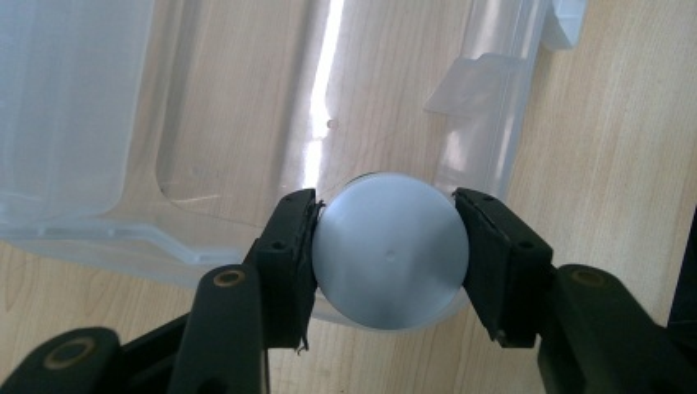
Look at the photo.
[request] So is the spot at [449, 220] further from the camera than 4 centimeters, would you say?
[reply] Yes.
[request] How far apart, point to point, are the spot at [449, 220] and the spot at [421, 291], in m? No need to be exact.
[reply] 0.02 meters.
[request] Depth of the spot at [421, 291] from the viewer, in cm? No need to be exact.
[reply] 9 centimeters.
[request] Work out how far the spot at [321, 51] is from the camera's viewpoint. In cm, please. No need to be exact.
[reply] 21 centimeters.
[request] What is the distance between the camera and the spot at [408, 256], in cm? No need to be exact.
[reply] 9 centimeters.
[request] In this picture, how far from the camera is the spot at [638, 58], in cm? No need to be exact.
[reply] 21 centimeters.
